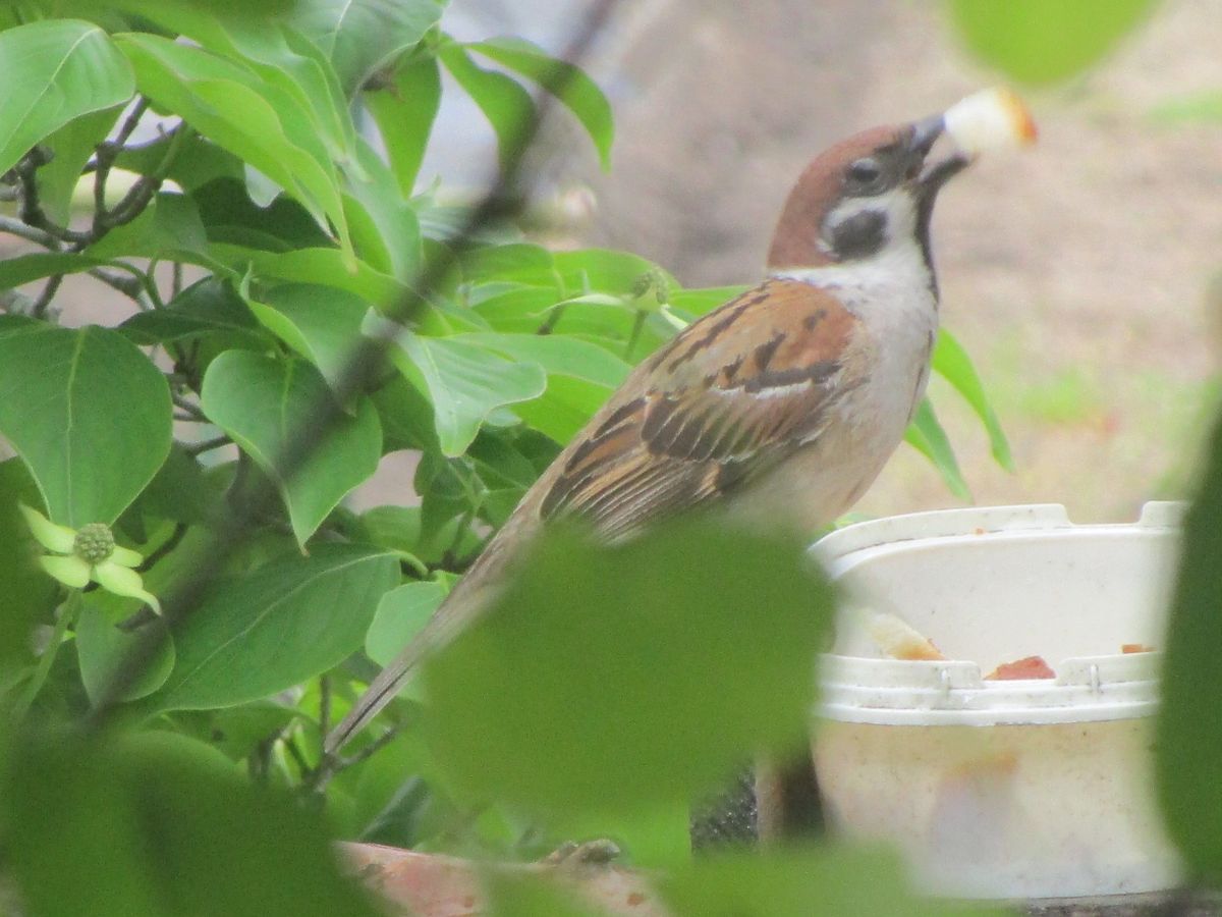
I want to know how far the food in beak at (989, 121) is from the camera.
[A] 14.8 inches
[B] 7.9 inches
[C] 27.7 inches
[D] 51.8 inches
[A] 14.8 inches
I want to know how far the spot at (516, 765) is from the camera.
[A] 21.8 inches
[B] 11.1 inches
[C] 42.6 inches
[B] 11.1 inches
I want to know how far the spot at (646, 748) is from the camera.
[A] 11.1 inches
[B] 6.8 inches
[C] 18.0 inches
[A] 11.1 inches
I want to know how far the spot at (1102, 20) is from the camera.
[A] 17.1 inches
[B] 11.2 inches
[B] 11.2 inches
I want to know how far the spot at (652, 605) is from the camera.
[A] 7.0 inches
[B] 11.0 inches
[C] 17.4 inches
[B] 11.0 inches
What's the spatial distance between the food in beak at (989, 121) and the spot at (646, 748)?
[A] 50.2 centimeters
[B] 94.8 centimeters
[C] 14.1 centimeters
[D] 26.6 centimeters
[C] 14.1 centimeters
